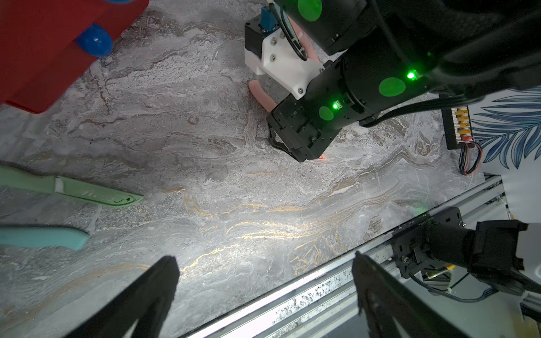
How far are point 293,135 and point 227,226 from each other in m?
0.149

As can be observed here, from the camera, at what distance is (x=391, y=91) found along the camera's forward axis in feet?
0.434

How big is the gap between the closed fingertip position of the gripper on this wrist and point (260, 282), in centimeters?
20.9

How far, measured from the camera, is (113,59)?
239 mm

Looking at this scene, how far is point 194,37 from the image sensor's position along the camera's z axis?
0.898ft

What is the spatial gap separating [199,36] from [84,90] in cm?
15.8

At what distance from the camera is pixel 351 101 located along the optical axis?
0.157m

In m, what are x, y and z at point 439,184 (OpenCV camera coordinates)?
(0.377, 0.050, 0.411)

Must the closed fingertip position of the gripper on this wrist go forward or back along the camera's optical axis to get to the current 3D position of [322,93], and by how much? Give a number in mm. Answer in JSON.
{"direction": "forward", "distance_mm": 82}

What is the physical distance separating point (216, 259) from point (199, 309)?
0.059 meters

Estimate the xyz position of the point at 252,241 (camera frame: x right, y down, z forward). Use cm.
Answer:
(-2.0, 11.0, 27.3)

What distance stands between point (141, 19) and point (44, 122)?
165 mm

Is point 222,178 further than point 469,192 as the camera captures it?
No

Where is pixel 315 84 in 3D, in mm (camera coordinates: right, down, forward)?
(49, -71, 188)

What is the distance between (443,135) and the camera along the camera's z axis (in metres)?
0.432

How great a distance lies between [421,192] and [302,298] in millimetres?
317

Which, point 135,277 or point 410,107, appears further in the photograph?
point 135,277

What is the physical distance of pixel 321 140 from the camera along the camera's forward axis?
0.207 metres

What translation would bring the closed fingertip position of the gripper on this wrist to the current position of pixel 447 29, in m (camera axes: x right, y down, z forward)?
(0.092, -0.112, 0.000)

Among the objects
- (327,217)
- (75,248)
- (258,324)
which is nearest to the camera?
(75,248)

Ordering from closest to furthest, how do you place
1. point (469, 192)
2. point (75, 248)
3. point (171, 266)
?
point (171, 266)
point (75, 248)
point (469, 192)

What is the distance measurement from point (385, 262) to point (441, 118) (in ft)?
1.102

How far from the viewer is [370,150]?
0.359 m

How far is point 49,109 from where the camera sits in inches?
8.43

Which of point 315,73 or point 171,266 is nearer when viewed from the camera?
point 171,266

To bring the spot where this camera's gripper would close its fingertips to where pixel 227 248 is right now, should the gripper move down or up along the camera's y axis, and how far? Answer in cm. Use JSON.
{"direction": "down", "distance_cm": 6.3}

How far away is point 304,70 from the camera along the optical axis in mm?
208
